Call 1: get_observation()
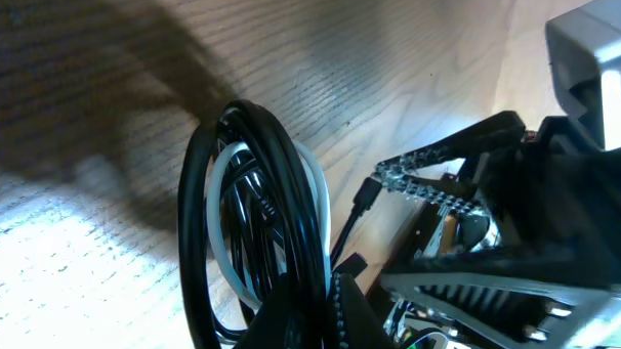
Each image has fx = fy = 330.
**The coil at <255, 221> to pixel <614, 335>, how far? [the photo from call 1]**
14 centimeters

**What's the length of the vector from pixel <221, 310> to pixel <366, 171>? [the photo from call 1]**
15 centimeters

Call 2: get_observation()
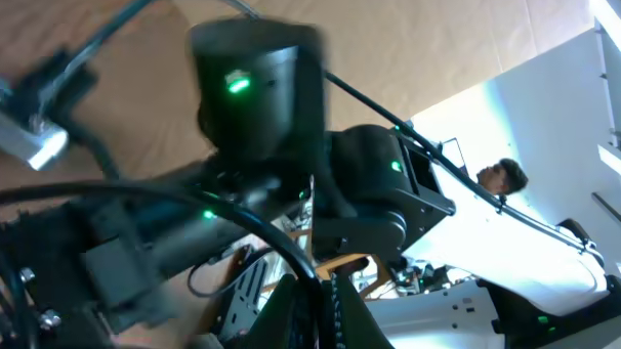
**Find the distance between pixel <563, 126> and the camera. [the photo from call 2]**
348 centimeters

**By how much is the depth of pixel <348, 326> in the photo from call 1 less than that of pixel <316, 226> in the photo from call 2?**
12 centimeters

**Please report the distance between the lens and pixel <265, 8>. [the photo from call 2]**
72 centimeters

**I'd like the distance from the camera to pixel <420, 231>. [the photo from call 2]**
20 centimeters

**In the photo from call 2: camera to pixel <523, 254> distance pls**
23 centimeters

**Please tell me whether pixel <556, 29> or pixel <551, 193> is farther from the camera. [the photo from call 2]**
pixel <551, 193>

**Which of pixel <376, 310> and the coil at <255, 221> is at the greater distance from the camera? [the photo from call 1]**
pixel <376, 310>

